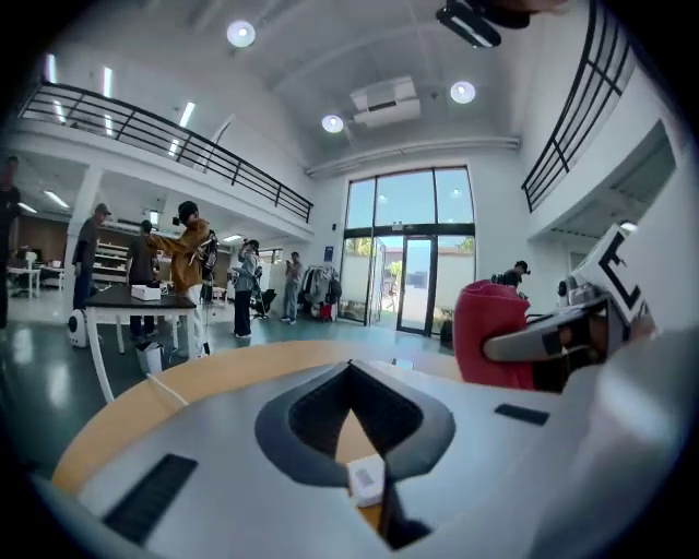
Along the viewing direction, how far away is the surface at column 216, row 298? Use a full sentence.
Answer: The surface at column 216, row 298 appears at a camera distance of 4.18 m.
For this image, determine the depth of the surface at column 374, row 324. Use a full sentence.
Answer: The distance from the camera to the surface at column 374, row 324 comes out to 4.50 m.
Which is farther away in this picture, the surface at column 447, row 201 or the surface at column 241, row 278? Use a full sentence.
Answer: Between the surface at column 447, row 201 and the surface at column 241, row 278, the greater distance from the camera belongs to the surface at column 447, row 201.
